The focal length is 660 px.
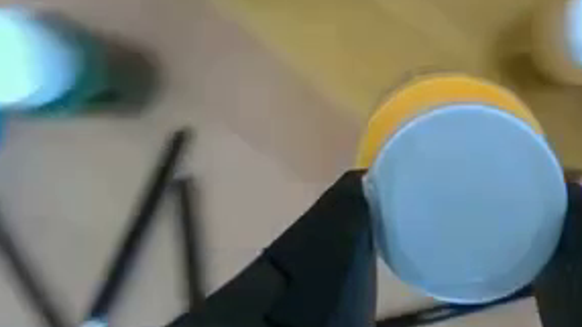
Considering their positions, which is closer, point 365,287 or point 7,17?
point 365,287

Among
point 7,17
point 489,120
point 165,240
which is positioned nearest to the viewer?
point 489,120

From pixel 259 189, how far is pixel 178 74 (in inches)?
2.36

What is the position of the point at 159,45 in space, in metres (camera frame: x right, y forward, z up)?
(-0.054, 0.289, 0.051)

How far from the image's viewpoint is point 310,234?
83 millimetres

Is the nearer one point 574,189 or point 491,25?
point 574,189

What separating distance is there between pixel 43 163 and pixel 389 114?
0.222m

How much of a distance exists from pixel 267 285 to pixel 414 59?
0.221 m

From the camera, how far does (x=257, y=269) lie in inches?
2.96

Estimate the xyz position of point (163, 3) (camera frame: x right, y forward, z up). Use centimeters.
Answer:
(-5.3, 28.8, 6.9)

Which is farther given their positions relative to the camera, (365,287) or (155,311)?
(155,311)

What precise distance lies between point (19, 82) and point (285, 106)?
116 mm

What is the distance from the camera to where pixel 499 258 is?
0.290 ft

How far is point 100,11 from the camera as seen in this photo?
0.291 meters

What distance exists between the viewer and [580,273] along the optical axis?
7.8cm

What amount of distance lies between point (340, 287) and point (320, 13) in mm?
223

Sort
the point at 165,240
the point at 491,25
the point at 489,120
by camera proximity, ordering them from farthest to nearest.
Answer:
the point at 165,240 → the point at 491,25 → the point at 489,120

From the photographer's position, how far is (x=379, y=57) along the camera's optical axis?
0.279 meters

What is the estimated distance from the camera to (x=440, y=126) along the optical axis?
3.48 inches

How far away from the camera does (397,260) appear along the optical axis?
0.091 metres

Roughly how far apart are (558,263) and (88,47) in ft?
0.571

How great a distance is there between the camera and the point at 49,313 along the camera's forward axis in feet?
0.981

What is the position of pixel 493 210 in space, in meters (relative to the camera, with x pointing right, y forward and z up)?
(0.027, 0.088, -0.006)
